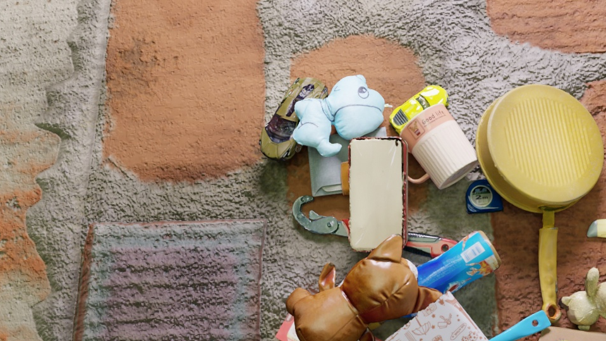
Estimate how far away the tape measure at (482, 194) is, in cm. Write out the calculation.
Edges: (465, 198), (501, 199)
Physical size parallel to the image plane ≈ 5.6 cm
Size in the image = √((501 − 465)² + (199 − 198)²) = 36 px
Focal length ≈ 580 px
Depth = focal length × physical size / size in the image = 580 × 5.6 / 36 = 90.2 cm
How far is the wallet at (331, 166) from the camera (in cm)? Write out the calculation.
Edges: (307, 149), (388, 136)
Physical size parallel to the image plane ≈ 13.1 cm
Size in the image = √((388 − 307)² + (149 − 136)²) = 82 px
Depth = focal length × physical size / size in the image = 580 × 13.1 / 82 = 92.7 cm
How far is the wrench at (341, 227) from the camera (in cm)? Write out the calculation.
Edges: (292, 207), (442, 253)
Physical size parallel to the image plane ≈ 24.8 cm
Size in the image = √((442 − 292)² + (253 − 207)²) = 157 px
Depth = focal length × physical size / size in the image = 580 × 24.8 / 157 = 91.6 cm
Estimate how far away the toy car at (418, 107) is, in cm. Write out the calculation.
Edges: (390, 123), (446, 91)
Physical size parallel to the image plane ≈ 10.4 cm
Size in the image = √((446 − 390)² + (123 − 91)²) = 64 px
Depth = focal length × physical size / size in the image = 580 × 10.4 / 64 = 94.2 cm
